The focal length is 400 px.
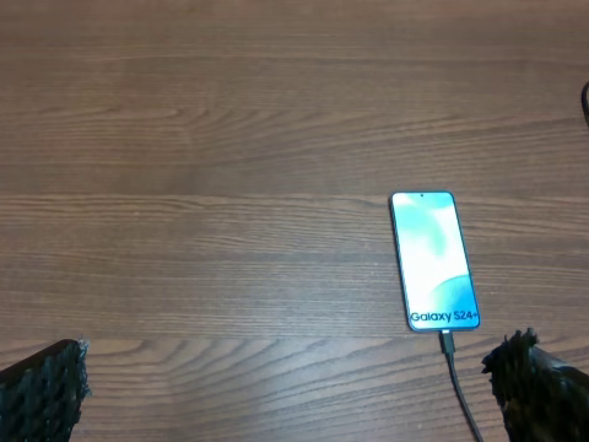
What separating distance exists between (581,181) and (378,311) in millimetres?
320

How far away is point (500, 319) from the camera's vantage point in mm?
435

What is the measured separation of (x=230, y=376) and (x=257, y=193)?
203mm

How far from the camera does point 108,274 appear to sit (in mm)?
420

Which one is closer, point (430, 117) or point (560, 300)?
point (560, 300)

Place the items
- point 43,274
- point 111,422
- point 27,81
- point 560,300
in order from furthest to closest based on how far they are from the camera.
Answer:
1. point 27,81
2. point 560,300
3. point 43,274
4. point 111,422

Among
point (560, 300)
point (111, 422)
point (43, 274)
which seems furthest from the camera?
point (560, 300)

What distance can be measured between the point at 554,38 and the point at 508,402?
2.282ft

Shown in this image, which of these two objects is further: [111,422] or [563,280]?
[563,280]

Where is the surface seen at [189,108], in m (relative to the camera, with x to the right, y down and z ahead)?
(-0.136, -0.145, 0.508)

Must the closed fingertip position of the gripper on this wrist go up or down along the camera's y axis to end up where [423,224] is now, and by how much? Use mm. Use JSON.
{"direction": "up", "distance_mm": 30}

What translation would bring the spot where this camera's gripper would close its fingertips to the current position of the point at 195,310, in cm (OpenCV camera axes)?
(-9.9, 5.9, 31.8)

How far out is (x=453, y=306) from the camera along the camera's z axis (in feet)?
1.40

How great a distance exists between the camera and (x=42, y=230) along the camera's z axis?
43.3 centimetres

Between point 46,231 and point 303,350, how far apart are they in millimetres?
313

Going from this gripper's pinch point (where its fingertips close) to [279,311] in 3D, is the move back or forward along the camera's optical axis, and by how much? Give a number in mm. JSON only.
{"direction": "forward", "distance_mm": 324}

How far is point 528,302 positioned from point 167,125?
47.0 cm

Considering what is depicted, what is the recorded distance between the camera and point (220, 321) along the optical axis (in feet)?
1.35

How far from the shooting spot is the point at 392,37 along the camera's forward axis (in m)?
0.58

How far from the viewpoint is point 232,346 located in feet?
1.32

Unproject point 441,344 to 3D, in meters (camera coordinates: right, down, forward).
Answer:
(0.152, 0.128, 0.419)

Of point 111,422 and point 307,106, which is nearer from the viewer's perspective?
point 111,422

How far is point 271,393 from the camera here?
38.8 centimetres

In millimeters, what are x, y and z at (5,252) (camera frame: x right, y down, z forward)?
(-317, 34, 420)

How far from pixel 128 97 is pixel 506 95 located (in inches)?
20.02

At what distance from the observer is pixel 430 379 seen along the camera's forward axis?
40.5cm

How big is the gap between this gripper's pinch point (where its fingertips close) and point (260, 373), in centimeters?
32.3
